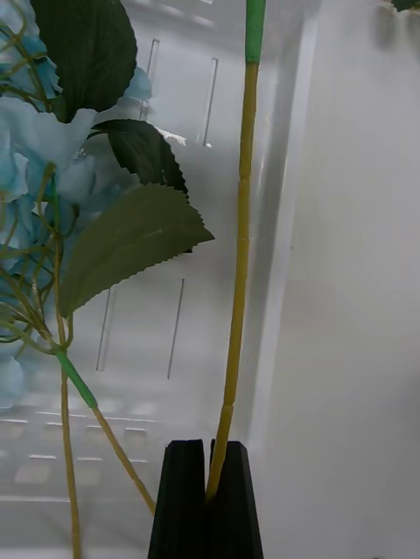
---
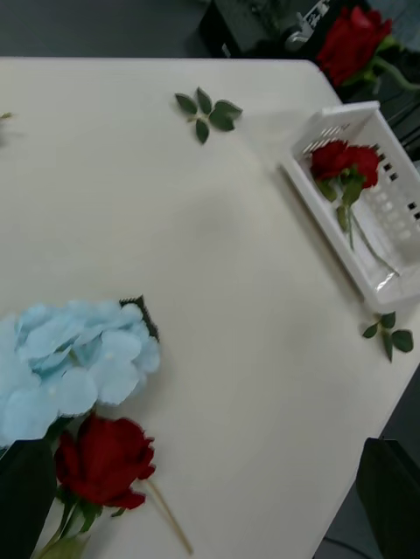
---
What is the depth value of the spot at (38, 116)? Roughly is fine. 0.42 meters.
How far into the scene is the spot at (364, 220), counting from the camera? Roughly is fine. 0.74 meters.
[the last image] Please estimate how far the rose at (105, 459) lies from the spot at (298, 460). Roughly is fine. 0.29 meters.
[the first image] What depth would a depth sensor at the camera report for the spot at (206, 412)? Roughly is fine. 0.26 meters.
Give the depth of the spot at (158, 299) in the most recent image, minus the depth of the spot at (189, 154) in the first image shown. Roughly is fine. 0.16 meters.
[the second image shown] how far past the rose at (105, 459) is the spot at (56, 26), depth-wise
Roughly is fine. 1.24 meters.
